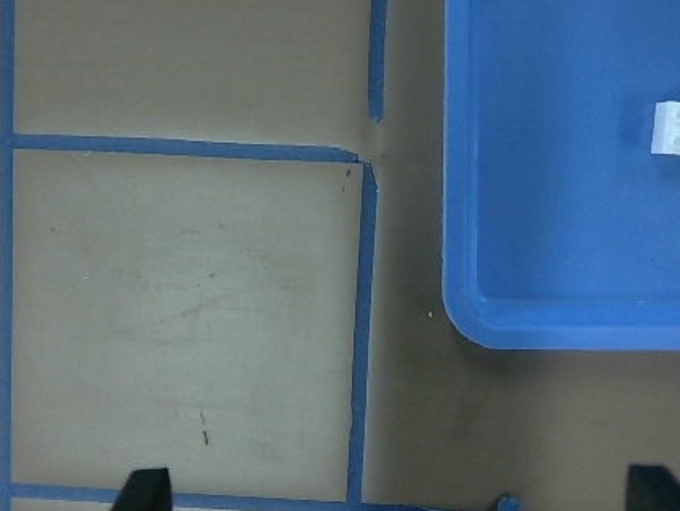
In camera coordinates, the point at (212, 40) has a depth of 19 inches.
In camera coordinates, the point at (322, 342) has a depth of 20 inches.
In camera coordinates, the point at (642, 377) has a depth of 19 inches.
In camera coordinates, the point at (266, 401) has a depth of 20 inches.
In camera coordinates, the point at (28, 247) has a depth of 20 inches.
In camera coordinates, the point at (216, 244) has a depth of 19 inches.
